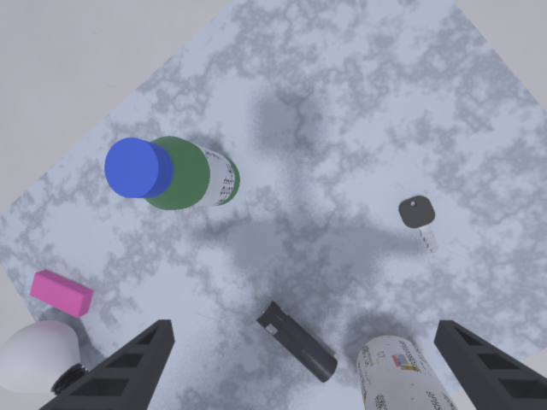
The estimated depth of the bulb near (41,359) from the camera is 8.6 in.
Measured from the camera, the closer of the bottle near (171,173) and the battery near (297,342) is the bottle.
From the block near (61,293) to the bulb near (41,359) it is 2.2 in.
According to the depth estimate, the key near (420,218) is 7.9 in from the camera.
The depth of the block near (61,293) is 9.9 in.
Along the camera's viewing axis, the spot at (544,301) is 7.5 in out.
